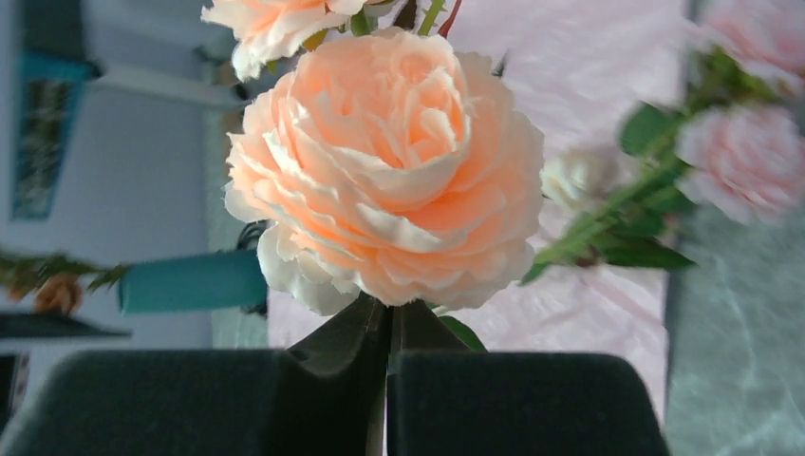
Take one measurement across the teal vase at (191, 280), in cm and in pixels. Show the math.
Actual size ≈ 7.9 cm
Endpoints: (189, 257), (194, 309)
Size in the image = √((194 − 189)² + (309 − 257)²) = 52 px
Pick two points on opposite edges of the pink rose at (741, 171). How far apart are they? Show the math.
Actual size ≈ 6.3 cm
Endpoints: (741, 106), (741, 221)
Size in the image = 221 − 106 = 115 px
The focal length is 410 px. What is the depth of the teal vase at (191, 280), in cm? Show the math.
Depth = focal length × actual size ÷ size in the image = 410 × 7.9 ÷ 52 = 62.3 cm
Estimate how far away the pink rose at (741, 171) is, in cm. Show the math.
Depth = focal length × actual size ÷ size in the image = 410 × 6.3 ÷ 115 = 22.5 cm
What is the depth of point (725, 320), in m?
0.265
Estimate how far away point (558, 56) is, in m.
0.335
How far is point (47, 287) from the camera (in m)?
0.490
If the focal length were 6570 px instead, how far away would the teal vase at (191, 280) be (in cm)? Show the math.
Depth = focal length × actual size ÷ size in the image = 6570 × 7.9 ÷ 52 = 998.1 cm
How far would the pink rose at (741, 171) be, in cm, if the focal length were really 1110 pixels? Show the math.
Depth = focal length × actual size ÷ size in the image = 1110 × 6.3 ÷ 115 = 60.8 cm
